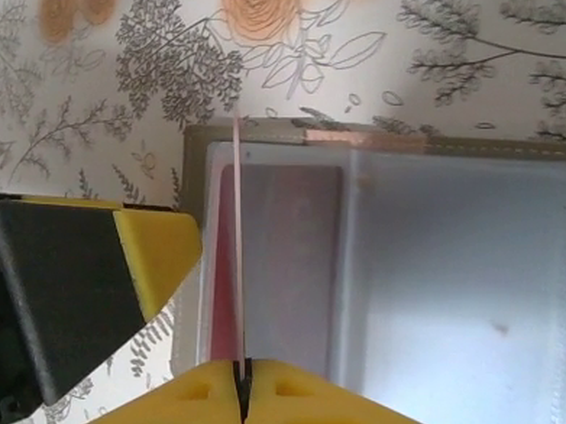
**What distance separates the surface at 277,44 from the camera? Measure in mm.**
200 mm.

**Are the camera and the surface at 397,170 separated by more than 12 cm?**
Yes.

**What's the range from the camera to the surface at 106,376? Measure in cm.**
27.9 cm.

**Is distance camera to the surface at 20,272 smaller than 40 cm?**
Yes.

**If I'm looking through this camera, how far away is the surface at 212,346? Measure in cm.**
22.1 cm.

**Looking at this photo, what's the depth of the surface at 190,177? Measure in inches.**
9.1 in.

